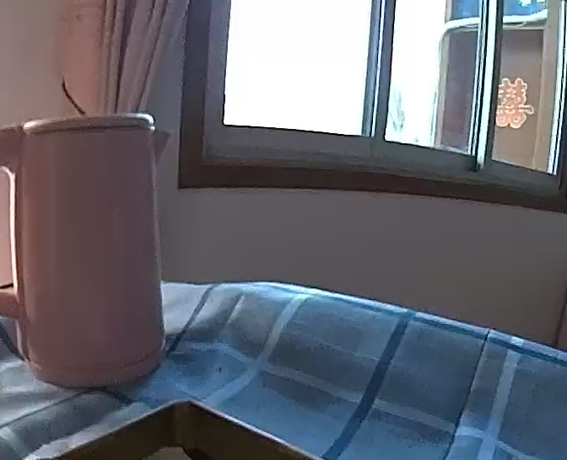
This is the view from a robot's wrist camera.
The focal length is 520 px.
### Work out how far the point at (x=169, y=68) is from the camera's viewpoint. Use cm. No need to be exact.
The camera is 112 centimetres from the point at (x=169, y=68).

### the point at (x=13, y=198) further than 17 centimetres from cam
yep

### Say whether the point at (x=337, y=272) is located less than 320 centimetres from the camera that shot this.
yep

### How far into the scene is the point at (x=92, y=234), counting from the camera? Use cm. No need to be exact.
Close to 40 centimetres.

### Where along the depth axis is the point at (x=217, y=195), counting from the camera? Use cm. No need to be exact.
About 126 centimetres from the camera.

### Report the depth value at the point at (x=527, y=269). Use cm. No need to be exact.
201 centimetres.

